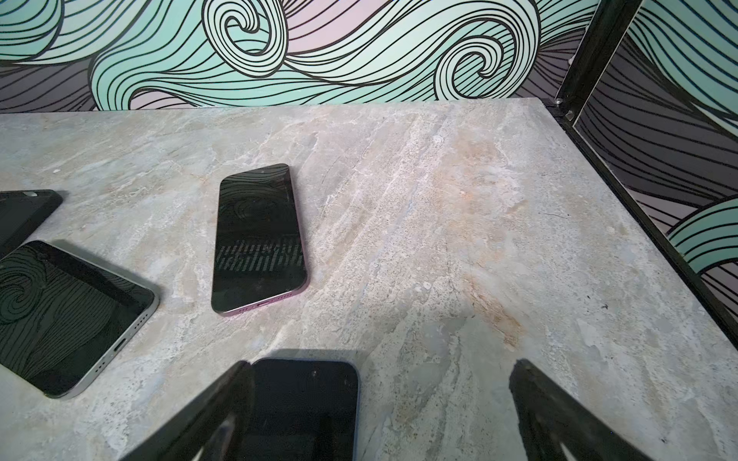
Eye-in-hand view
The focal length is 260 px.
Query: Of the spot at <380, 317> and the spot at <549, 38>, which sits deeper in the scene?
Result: spot at <549, 38>
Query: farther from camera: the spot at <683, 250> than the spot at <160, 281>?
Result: yes
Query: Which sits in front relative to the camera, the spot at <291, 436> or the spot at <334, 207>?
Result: spot at <291, 436>
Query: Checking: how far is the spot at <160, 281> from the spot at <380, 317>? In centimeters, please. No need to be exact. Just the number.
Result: 18
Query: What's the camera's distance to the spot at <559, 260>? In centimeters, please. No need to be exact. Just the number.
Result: 21
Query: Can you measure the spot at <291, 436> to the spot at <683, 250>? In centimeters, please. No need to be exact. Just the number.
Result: 39
